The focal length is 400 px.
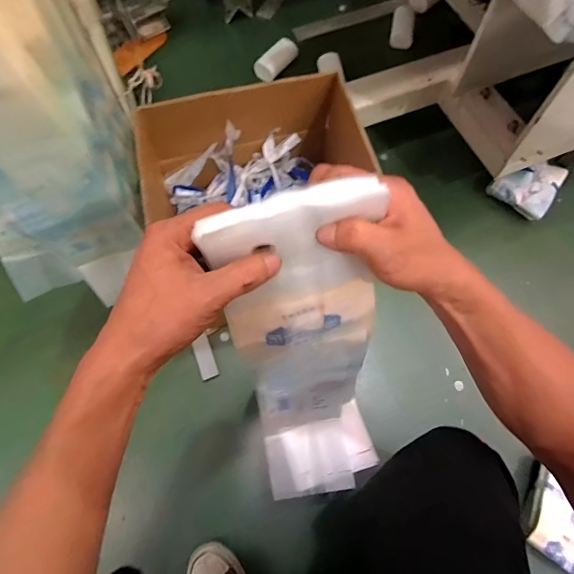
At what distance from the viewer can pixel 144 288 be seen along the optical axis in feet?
0.811

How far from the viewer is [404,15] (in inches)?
49.68

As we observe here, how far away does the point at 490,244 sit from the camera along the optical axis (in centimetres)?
113.3

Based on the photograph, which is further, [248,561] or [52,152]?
[248,561]

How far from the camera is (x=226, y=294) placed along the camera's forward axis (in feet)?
0.845

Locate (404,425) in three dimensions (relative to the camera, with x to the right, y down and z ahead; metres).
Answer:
(0.252, 0.296, 0.860)

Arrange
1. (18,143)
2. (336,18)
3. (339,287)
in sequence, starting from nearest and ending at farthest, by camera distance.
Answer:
(339,287)
(18,143)
(336,18)

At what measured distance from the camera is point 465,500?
1.739 feet

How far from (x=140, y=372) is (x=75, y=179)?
0.975ft

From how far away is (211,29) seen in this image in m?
1.255

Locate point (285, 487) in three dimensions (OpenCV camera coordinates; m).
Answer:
(-0.002, 0.311, 0.621)

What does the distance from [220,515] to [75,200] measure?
25.65 inches

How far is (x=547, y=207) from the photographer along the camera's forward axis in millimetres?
969

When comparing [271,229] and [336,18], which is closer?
[271,229]

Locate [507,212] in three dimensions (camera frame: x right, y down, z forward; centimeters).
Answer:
(57.8, -19.6, 104.4)

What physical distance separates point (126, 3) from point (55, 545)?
1.435 meters

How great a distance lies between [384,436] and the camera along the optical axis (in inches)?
34.24

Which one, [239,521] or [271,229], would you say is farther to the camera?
[239,521]

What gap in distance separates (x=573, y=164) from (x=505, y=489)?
0.997 m

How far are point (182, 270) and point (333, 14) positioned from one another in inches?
55.04

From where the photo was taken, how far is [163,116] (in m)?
0.628

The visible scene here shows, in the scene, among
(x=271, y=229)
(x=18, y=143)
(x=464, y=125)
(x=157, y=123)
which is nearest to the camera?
(x=271, y=229)

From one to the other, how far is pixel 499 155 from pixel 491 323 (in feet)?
2.218
